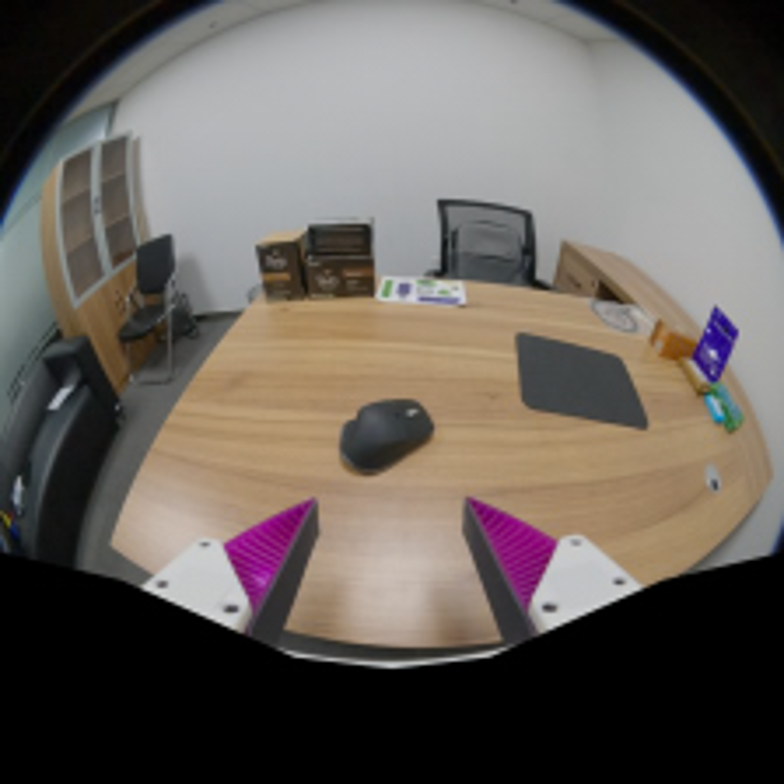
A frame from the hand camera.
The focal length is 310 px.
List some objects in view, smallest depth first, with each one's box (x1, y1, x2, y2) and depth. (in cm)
- black computer mouse: [340, 399, 434, 472]; 33.3 cm
- black mouse pad: [518, 332, 648, 430]; 46.4 cm
- brown cardboard box: [256, 231, 308, 301]; 57.3 cm
- brown cardboard box: [304, 256, 374, 298]; 61.1 cm
- white printed paper: [374, 276, 466, 308]; 69.2 cm
- black chair: [427, 200, 553, 290]; 100.3 cm
- wooden cabinet: [553, 242, 630, 304]; 115.5 cm
- black chair: [119, 234, 200, 385]; 172.1 cm

